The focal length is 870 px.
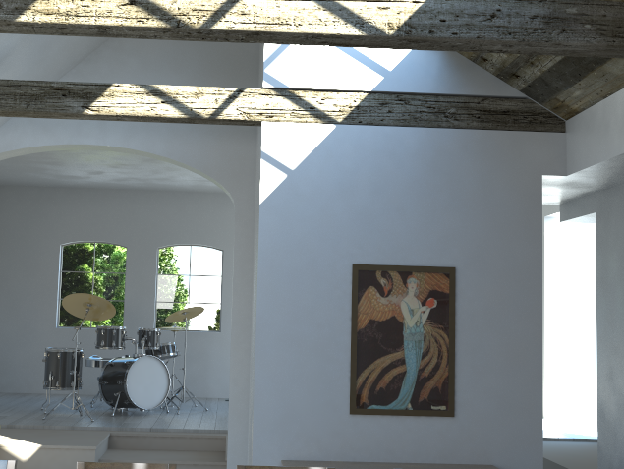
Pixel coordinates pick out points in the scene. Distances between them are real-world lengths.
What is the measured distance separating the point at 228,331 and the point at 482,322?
21.9 feet

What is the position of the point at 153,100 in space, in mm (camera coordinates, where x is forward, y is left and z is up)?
(6187, 1135, 958)

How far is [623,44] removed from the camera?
4.45m

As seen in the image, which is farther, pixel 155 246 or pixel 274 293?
pixel 155 246

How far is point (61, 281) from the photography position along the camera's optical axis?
12381mm

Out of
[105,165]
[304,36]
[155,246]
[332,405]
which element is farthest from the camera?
[155,246]

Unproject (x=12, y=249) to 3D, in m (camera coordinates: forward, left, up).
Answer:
(12.25, 4.29, -0.21)

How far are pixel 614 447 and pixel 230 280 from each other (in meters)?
6.80

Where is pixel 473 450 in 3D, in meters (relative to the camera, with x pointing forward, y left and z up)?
(6.17, -1.12, -1.51)

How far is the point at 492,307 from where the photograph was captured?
20.6 ft

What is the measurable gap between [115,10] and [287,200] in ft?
7.53

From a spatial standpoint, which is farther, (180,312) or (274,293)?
(180,312)

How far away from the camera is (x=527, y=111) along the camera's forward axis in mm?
6451

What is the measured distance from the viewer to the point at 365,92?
6.35 metres

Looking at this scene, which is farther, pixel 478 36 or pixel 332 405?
pixel 332 405

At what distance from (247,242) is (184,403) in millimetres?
4715

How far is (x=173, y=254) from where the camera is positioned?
12570 mm

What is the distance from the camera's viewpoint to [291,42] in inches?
175

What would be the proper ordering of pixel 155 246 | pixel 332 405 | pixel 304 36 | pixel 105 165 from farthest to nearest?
pixel 155 246 > pixel 105 165 > pixel 332 405 > pixel 304 36

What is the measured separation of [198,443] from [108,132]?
133 inches

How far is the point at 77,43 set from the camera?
702 centimetres

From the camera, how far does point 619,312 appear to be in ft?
22.1

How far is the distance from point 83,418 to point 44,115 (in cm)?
446
